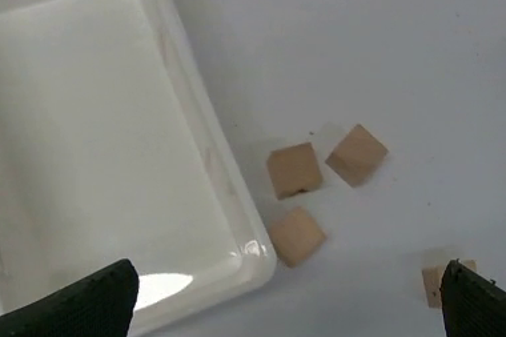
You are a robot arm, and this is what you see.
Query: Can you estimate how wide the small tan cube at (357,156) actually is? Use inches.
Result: 1.4 inches
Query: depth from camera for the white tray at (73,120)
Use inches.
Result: 14.5 inches
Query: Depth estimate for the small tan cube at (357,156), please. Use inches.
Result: 14.5 inches
